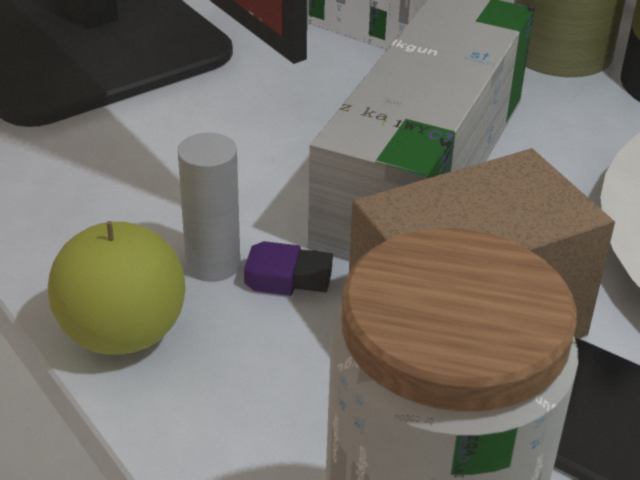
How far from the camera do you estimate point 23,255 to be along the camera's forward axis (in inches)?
23.90

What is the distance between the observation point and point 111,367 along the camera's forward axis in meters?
0.54

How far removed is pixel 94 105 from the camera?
2.350 feet

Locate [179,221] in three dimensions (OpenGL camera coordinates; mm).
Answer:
(-79, 10, -633)

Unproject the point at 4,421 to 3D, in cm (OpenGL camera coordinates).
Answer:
(-43.2, -24.8, -153.7)

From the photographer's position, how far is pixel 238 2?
0.56 meters

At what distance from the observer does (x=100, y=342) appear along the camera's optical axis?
52.2cm

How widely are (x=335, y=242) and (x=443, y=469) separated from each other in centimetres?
25.8

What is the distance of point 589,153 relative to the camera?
0.69 m

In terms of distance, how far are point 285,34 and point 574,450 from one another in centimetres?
23.5

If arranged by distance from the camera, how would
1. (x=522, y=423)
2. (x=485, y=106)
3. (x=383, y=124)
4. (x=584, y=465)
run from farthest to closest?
(x=485, y=106) > (x=383, y=124) > (x=584, y=465) > (x=522, y=423)

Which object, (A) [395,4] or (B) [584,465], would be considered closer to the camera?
(B) [584,465]

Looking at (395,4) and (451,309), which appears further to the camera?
(395,4)

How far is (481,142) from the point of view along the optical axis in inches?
25.76

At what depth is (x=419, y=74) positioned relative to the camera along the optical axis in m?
0.63

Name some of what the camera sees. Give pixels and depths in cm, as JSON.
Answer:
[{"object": "jar", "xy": [450, 361], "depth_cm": 34.4}, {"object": "box", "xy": [419, 110], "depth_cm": 59.8}]

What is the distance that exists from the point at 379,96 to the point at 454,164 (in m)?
0.06

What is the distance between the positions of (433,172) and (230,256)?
11.5cm
